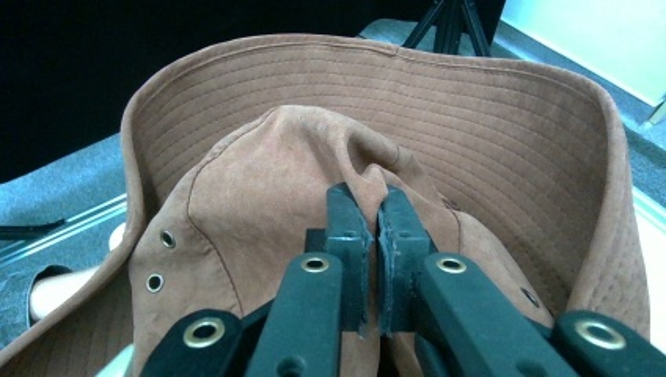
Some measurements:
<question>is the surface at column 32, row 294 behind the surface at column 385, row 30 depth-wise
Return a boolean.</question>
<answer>false</answer>
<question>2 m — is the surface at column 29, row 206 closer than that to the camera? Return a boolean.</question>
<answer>true</answer>
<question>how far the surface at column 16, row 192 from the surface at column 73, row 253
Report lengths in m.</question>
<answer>distance from the surface at column 16, row 192 to the surface at column 73, row 253 is roughly 0.48 m</answer>
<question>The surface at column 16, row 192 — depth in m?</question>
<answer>The surface at column 16, row 192 is at a depth of 1.36 m.</answer>
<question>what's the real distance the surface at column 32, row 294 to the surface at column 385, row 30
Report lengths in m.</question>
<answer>Between the surface at column 32, row 294 and the surface at column 385, row 30, the distance is 1.64 m.</answer>
